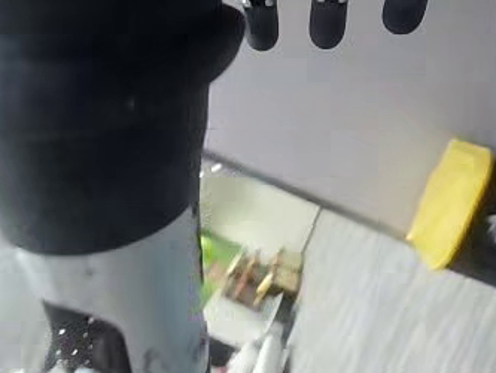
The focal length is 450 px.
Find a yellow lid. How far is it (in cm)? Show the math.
Location: (456, 184)
Opposite edges: (423, 260), (474, 145)
Span in pixels = √((474 - 423)² + (260 - 145)²) = 126 px
True span ≈ 34.5 cm
Distance from the camera = focal length · true span / span in pixels = 450 · 34.5 / 126 = 123.2 cm
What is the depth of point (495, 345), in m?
1.493
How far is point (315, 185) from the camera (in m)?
1.491
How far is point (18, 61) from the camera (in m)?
0.043
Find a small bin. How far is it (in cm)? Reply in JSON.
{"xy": [493, 224], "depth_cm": 111.4}
